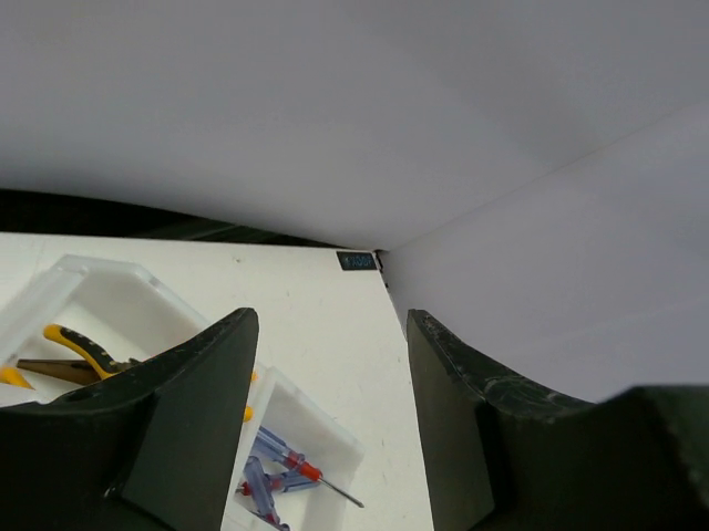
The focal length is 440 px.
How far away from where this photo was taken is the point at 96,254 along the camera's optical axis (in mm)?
383

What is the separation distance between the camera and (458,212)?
729 millimetres

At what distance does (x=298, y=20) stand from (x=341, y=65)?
0.193 ft

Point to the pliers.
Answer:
[79,349]

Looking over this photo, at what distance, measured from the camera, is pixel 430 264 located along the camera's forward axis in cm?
78.9

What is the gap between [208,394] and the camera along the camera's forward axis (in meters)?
0.10

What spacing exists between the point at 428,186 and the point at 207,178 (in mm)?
303

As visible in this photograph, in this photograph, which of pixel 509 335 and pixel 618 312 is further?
pixel 509 335

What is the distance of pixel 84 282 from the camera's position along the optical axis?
0.32m

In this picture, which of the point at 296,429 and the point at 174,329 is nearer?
the point at 174,329

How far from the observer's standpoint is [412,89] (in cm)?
37.3

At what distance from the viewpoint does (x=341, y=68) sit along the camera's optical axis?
1.049 feet

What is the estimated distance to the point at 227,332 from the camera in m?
0.12

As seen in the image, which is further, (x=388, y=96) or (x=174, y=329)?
(x=388, y=96)

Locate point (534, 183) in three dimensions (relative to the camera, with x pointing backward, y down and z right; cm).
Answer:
(-68.8, -13.8, 29.9)

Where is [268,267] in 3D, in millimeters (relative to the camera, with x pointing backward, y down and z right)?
(-551, -3, -98)

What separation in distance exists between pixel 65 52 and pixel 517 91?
0.38 m

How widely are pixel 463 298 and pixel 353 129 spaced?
440 mm
